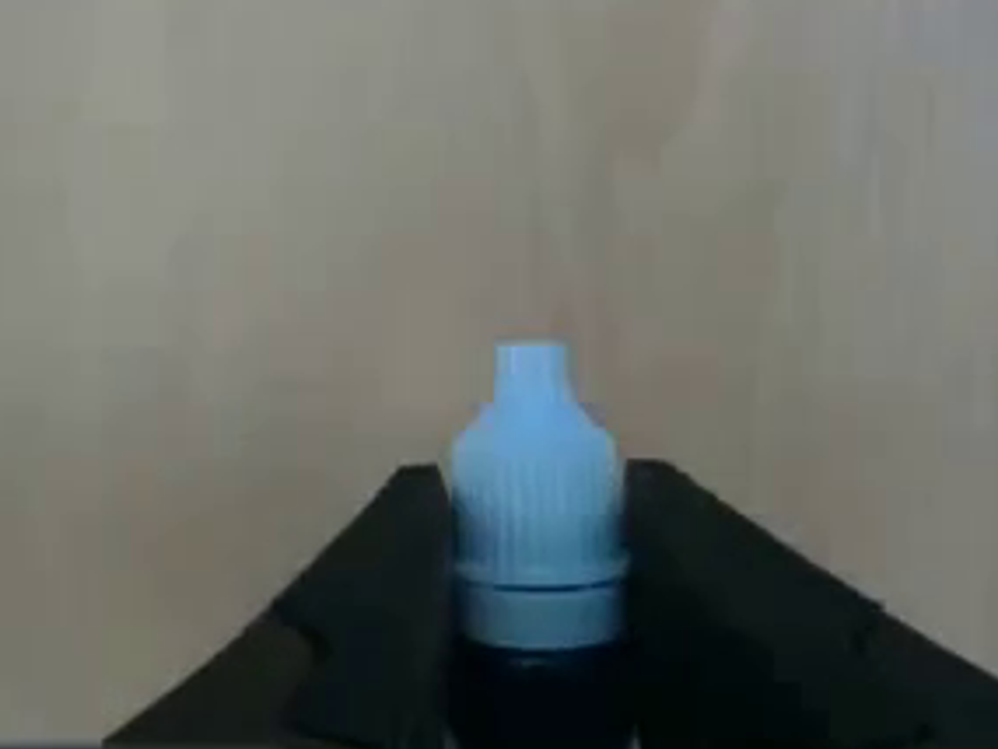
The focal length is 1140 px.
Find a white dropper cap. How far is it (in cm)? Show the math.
Position in the image: (534, 449)
Endpoints: (530, 343), (542, 647)
Size in pixels = √((542 - 530)² + (647 - 343)²) = 304 px
Real size ≈ 2.6 cm
Depth = focal length · real size / size in pixels = 1140 · 2.6 / 304 = 9.8 cm
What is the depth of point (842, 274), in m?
0.140
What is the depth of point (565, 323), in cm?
13.8
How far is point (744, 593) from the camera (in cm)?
7.5
